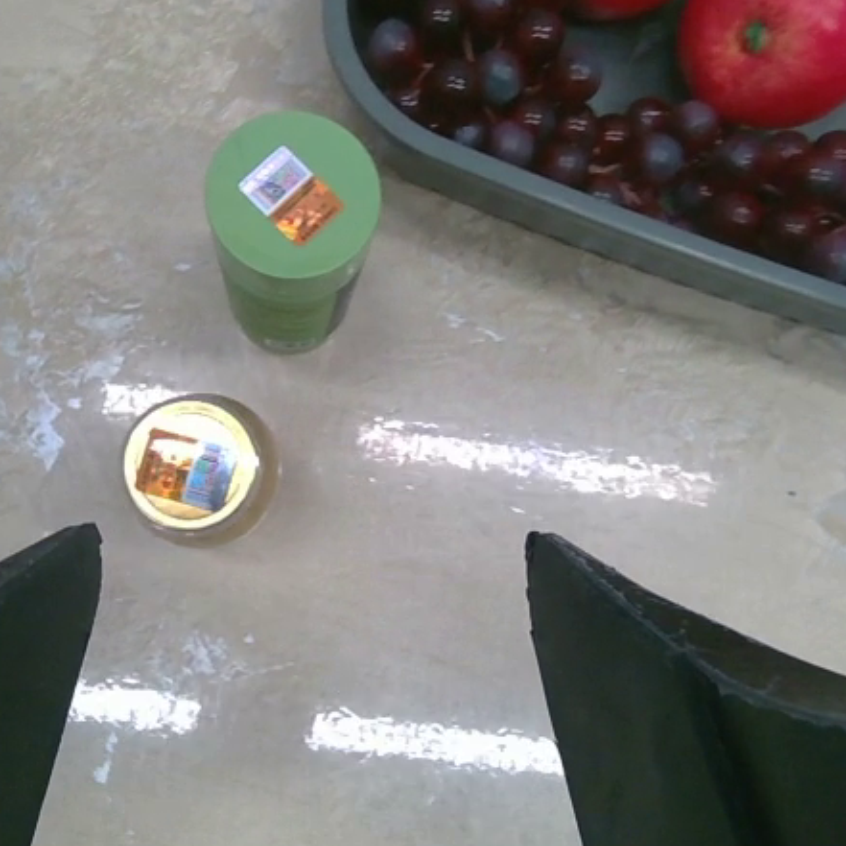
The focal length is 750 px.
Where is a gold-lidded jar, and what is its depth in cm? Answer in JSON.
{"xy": [200, 467], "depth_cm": 20.7}
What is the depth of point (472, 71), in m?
0.273
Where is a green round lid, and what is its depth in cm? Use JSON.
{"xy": [294, 188], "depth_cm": 20.7}
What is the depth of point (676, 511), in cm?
31.7
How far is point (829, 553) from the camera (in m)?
0.321
